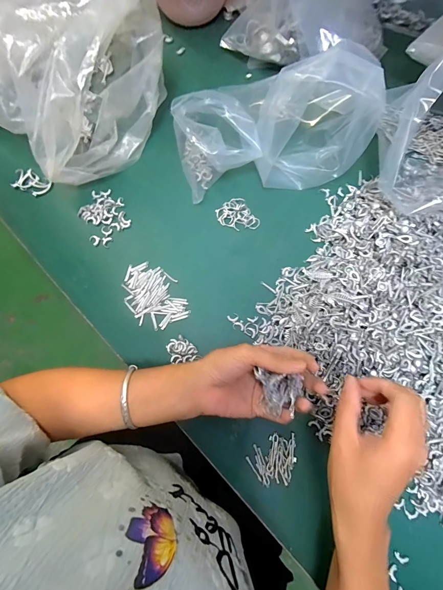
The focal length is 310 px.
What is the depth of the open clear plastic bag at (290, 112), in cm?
37.1
